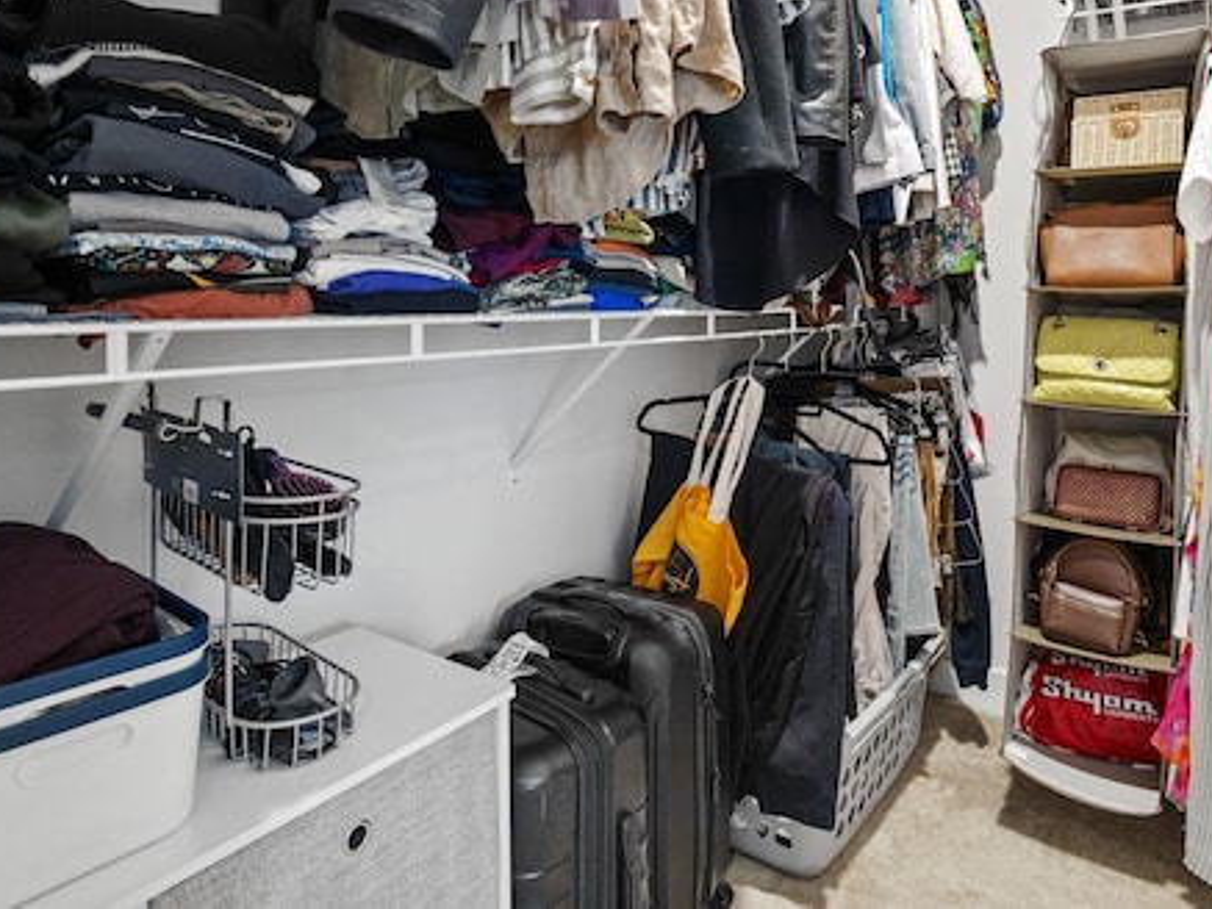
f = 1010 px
From the camera, how far is the white plastic storage bin @ (855, 777)? Use a full sentence.
The distance from the camera to the white plastic storage bin @ (855, 777) is 1.60 m.
Say the depth of the surface at (1160, 392). Use a full sentence.
The surface at (1160, 392) lies at roughly 1.65 m from the camera.
Could you check which is nearer to the camera, the surface at (653, 716) or the surface at (558, 23)? Use a full sentence.
For the surface at (653, 716) versus the surface at (558, 23), closer to the camera is the surface at (558, 23).
The surface at (256, 544) — depth? Use a full sentence.
The surface at (256, 544) lies at roughly 0.94 m from the camera.
Calculate the distance from the surface at (558, 23) to the white plastic storage bin @ (855, 777). Use a full sentence.
The surface at (558, 23) and the white plastic storage bin @ (855, 777) sit about 1.26 m from each other.
